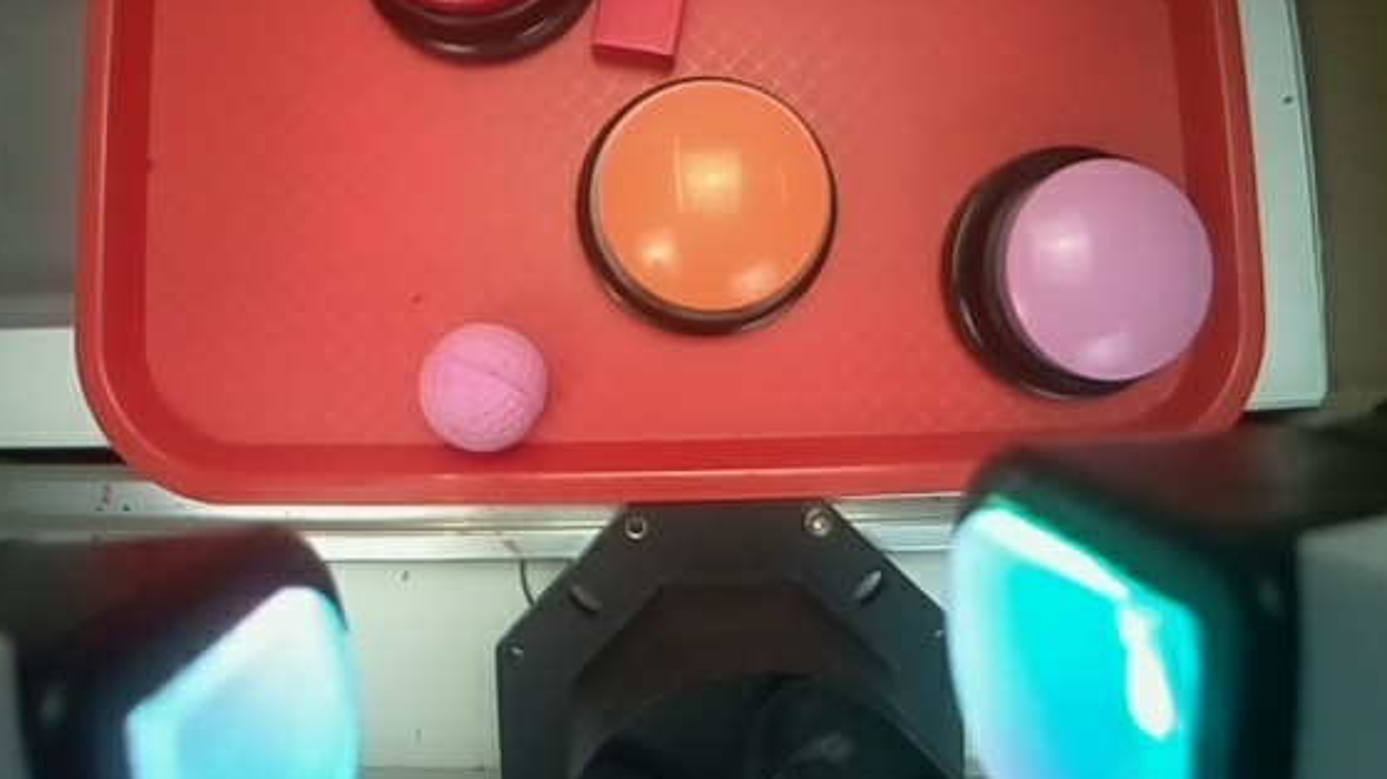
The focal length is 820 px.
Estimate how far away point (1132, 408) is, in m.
0.28
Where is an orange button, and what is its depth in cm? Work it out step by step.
Position in the image: (708, 199)
Opposite edges: (594, 261), (820, 148)
Size in pixels = sqrt((820 - 594)**2 + (261 - 148)**2) = 253 px
Actual size ~ 8.0 cm
Depth = focal length * actual size / size in pixels = 820 * 8.0 / 253 = 25.9 cm
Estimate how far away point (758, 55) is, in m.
0.29
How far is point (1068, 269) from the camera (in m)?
0.25
